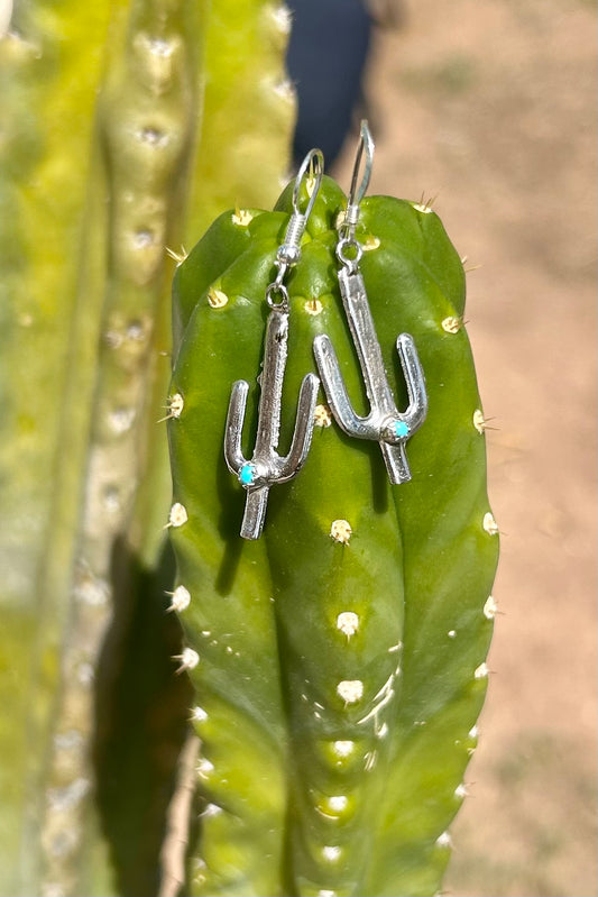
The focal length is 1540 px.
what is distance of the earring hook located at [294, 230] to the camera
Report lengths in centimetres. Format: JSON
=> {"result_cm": 19.9}
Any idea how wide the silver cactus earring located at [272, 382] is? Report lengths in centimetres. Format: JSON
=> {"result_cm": 1.0}
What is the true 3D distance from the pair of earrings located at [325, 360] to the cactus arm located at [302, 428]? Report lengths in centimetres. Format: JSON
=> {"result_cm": 0.9}
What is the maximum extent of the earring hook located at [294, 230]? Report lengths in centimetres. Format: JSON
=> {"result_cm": 2.1}
